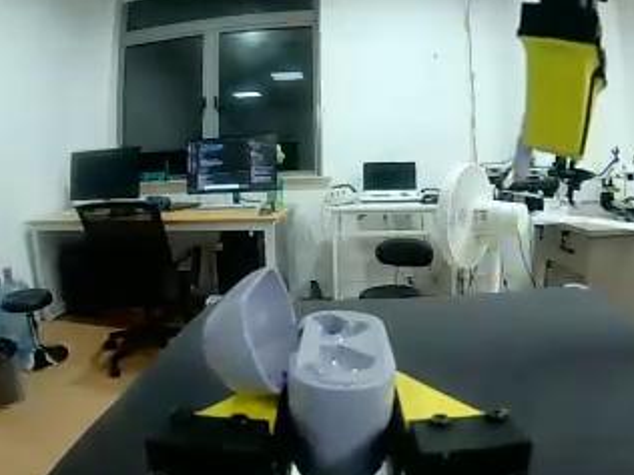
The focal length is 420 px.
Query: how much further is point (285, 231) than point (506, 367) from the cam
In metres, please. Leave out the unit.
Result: 2.22
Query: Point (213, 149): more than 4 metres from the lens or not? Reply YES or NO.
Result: NO
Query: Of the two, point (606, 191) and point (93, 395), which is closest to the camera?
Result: point (93, 395)
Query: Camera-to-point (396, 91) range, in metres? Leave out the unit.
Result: 2.71
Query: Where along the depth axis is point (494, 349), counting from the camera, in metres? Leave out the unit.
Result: 0.48
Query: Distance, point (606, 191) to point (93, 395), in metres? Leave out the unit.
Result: 3.00
